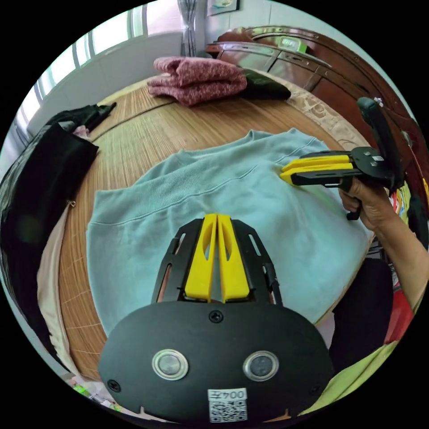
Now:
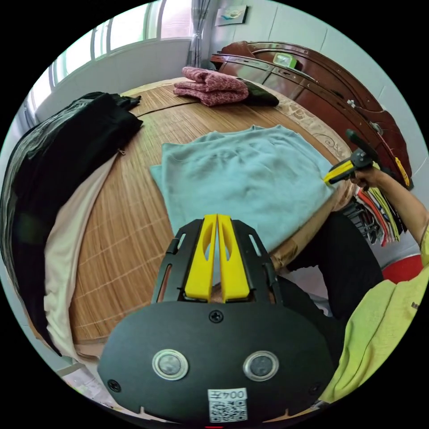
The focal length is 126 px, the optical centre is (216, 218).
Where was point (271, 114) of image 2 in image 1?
[282, 110]
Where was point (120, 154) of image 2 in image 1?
[71, 207]
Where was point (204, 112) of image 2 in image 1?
[178, 118]
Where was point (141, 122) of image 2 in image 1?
[97, 148]
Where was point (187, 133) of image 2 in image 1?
[142, 164]
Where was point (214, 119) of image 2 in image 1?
[191, 127]
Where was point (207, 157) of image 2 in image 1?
[151, 232]
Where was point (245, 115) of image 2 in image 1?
[243, 116]
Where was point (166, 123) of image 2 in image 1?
[123, 145]
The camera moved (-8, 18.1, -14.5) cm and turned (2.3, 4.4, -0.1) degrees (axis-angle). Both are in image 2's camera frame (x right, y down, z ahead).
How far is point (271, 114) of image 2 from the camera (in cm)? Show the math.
Same point in image 1: (282, 110)
Lens distortion: too large to triangulate
Estimated depth ≈ 53.8 cm
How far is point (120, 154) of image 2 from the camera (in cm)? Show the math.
Same point in image 1: (71, 207)
Lens distortion: too large to triangulate
Estimated depth ≈ 31.0 cm
